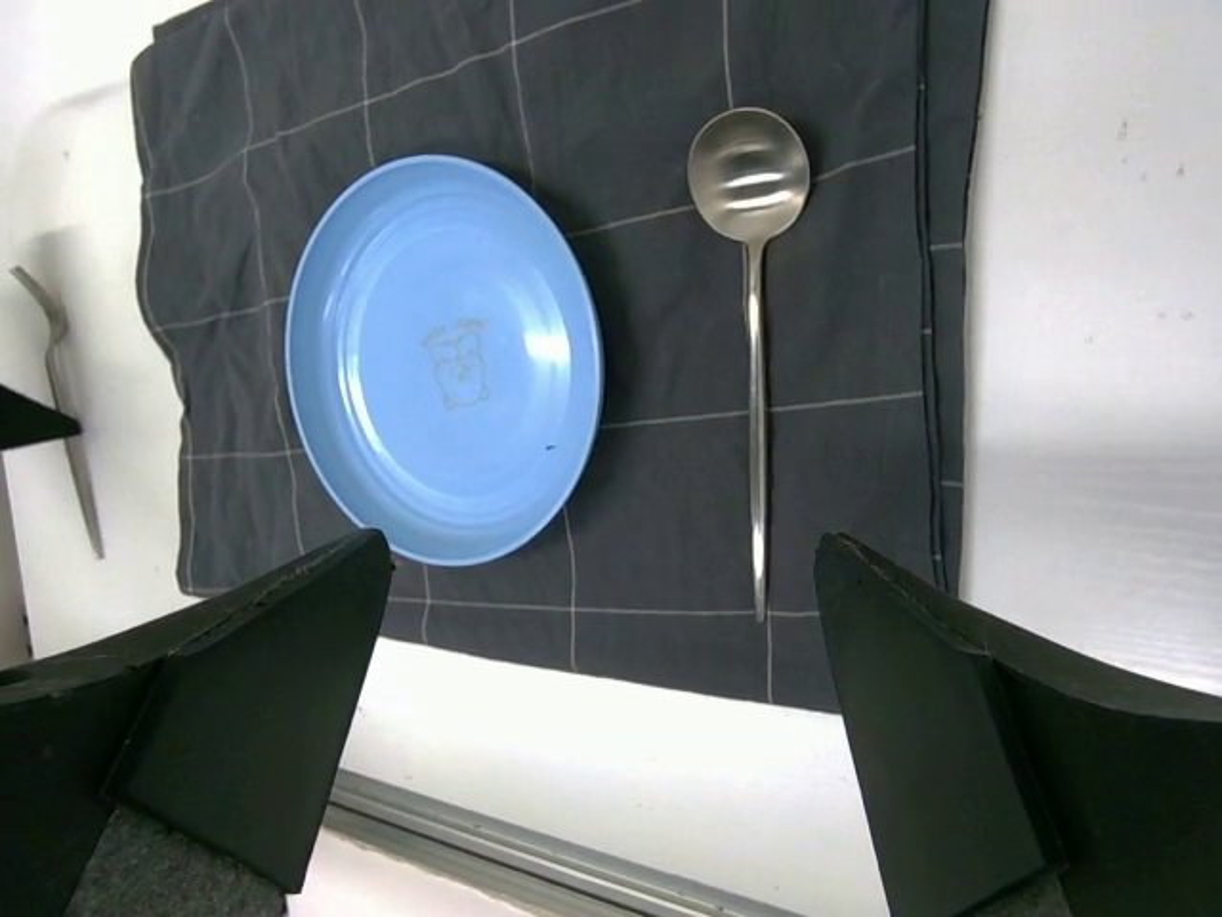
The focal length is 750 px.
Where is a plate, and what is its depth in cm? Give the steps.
Pixel: (442, 360)
Edge pixels: (427, 155), (461, 564)
Size in the image = √((461 - 427)² + (564 - 155)²) = 410 px
Real size ≈ 19.8 cm
Depth = focal length · real size / size in the image = 750 · 19.8 / 410 = 36.2 cm
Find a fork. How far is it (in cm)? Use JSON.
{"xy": [83, 491], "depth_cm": 58.0}
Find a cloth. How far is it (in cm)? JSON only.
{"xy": [841, 480], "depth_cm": 30.4}
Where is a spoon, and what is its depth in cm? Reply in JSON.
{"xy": [751, 287], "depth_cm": 30.8}
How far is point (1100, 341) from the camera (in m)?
0.26
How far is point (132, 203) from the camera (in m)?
0.50
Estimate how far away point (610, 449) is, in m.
0.35
